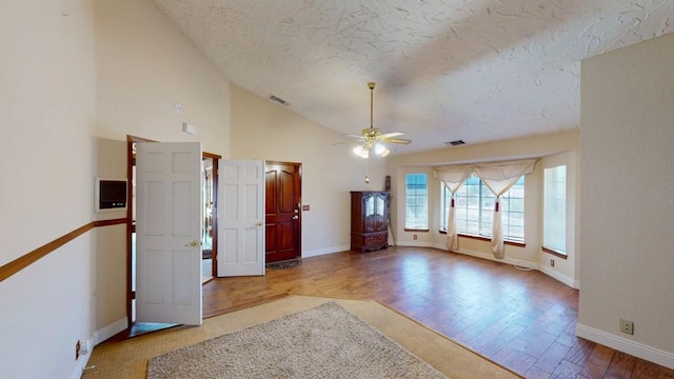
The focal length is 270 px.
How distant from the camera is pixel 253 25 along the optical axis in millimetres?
2990

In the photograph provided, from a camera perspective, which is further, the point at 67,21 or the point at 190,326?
the point at 190,326

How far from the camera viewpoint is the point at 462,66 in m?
3.02

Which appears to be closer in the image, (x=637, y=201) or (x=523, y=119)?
(x=637, y=201)

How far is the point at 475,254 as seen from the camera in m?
6.04

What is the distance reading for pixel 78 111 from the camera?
210cm

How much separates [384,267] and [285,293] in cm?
205

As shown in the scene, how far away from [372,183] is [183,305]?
502 cm

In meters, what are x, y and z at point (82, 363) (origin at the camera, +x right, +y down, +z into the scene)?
(-2.07, 1.42, 2.17)

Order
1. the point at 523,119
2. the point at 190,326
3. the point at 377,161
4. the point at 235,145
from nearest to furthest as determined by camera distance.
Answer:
the point at 190,326 → the point at 523,119 → the point at 235,145 → the point at 377,161

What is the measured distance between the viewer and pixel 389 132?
5441mm

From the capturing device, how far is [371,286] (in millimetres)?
4047

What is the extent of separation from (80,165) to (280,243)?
3582 millimetres

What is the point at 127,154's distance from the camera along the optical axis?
109 inches

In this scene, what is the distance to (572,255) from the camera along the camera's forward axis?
415 centimetres

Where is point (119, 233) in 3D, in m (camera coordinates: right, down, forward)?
(-2.23, 0.45, 2.74)

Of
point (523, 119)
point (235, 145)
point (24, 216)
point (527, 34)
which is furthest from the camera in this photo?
point (235, 145)

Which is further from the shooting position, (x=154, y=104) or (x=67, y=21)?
(x=154, y=104)

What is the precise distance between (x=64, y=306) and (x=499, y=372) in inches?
130

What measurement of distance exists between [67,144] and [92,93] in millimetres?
733

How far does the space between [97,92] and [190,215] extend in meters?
1.39

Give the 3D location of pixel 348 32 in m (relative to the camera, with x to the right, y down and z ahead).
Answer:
(0.12, -1.64, 2.78)

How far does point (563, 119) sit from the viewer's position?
3.85 meters
